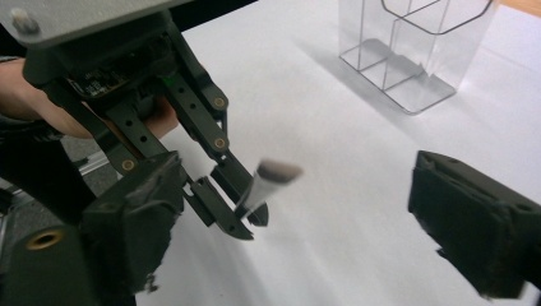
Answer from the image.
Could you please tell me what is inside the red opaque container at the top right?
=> The container is clear, not red or opaque.
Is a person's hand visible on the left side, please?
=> Yes, it is.
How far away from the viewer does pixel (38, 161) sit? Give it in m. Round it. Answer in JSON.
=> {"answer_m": 0.37}
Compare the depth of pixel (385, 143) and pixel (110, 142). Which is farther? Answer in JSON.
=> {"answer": "pixel (385, 143)"}
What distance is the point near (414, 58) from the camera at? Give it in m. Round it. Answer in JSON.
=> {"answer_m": 0.23}
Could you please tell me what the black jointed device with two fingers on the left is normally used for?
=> It is normally used for gripping and picking up objects.
